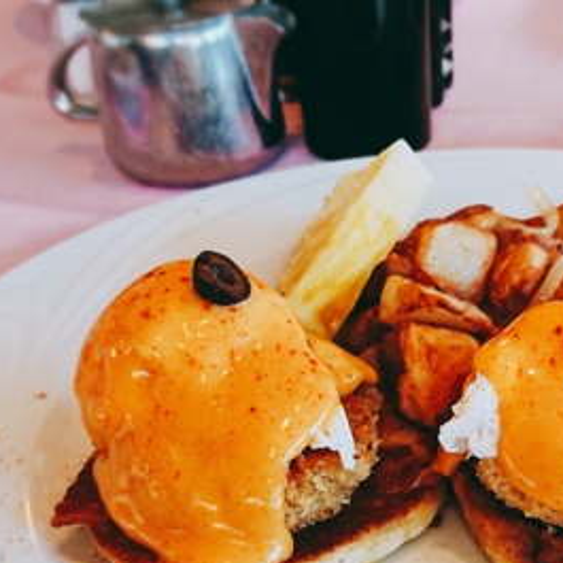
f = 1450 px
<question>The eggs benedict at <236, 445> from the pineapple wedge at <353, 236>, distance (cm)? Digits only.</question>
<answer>9.9</answer>
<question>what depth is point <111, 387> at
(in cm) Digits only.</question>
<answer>37.6</answer>
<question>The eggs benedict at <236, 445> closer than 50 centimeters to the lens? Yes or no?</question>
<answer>Yes.</answer>
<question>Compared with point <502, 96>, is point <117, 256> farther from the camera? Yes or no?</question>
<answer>No.</answer>
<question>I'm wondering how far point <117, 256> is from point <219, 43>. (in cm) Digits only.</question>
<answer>8.8</answer>
